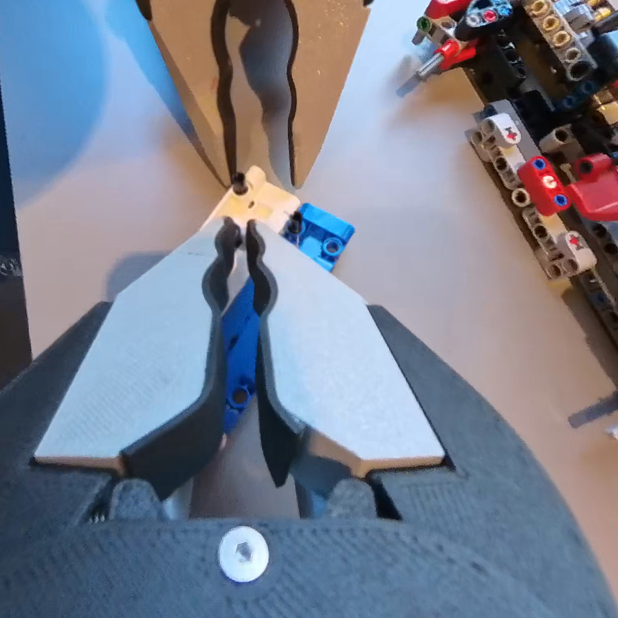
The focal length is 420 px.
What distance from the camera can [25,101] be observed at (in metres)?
0.154

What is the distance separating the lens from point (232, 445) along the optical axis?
152 mm

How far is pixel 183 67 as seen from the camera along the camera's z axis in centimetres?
13.0

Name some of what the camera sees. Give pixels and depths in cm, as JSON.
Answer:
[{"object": "silver screw", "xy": [243, 553], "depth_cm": 5.5}]

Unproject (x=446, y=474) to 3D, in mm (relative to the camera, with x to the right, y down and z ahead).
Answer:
(19, 24, 70)

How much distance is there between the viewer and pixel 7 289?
8.51 inches

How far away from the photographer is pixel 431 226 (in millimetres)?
185

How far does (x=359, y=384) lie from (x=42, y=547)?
5.4 cm

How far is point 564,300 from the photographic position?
0.192m

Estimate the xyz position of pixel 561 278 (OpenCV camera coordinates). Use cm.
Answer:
(10.1, -1.4, 19.3)

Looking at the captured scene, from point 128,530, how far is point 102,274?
0.122 metres

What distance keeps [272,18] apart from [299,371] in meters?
0.185

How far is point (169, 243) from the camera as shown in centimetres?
15.9

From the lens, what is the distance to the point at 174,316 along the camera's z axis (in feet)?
0.292
